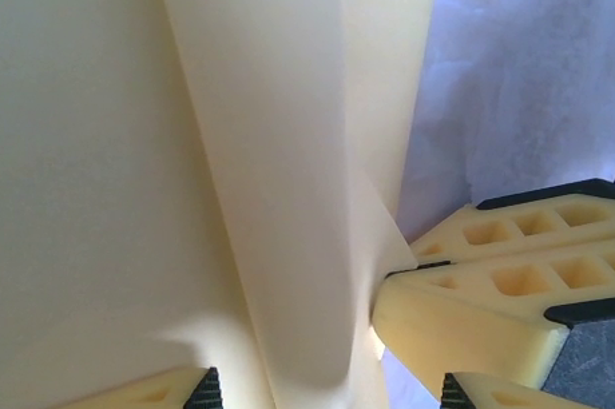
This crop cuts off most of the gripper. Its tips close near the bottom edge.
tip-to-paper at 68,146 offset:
Left 3.4 cm / up 4.9 cm / back 0.5 cm.
